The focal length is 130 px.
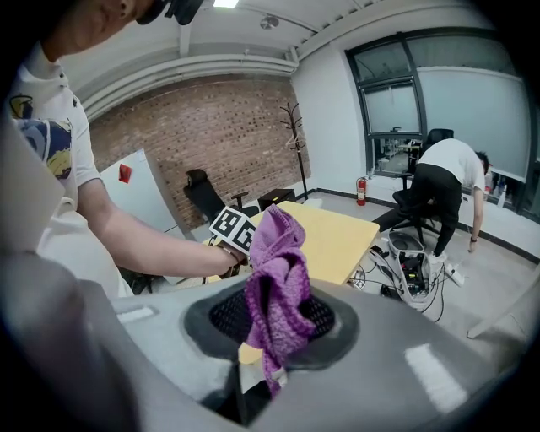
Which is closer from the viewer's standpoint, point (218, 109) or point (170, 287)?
point (170, 287)

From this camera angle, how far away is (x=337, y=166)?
2127mm

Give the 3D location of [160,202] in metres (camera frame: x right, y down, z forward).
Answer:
(-1.109, -0.120, 1.010)

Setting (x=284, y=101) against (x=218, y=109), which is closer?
(x=218, y=109)

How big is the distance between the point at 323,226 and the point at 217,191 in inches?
69.52

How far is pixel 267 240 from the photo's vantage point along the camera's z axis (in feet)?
0.385

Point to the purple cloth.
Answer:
[278,288]

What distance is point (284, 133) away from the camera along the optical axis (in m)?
2.149

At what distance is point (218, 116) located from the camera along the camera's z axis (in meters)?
1.520

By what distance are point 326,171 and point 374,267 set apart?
1.987 meters

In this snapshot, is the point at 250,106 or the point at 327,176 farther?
the point at 327,176

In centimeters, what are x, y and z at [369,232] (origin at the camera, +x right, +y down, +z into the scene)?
(36.3, 6.9, 40.8)

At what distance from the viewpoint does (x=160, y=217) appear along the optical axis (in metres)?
1.036

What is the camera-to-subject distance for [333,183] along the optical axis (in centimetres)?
237.7

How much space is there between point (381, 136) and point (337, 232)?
7.195 feet

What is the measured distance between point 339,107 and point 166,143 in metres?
2.612

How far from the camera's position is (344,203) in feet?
6.890

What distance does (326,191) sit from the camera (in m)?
2.618
